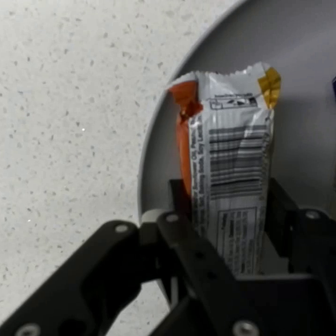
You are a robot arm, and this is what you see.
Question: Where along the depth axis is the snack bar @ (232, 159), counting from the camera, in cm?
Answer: 14.2 centimeters

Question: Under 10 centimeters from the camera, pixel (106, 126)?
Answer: No

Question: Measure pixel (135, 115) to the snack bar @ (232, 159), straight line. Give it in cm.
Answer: 8.1 centimeters

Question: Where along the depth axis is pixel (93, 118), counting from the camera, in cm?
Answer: 20.6 centimeters

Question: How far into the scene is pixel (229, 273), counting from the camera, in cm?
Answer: 9.2 centimeters

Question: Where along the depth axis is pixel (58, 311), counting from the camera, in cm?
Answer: 8.4 centimeters

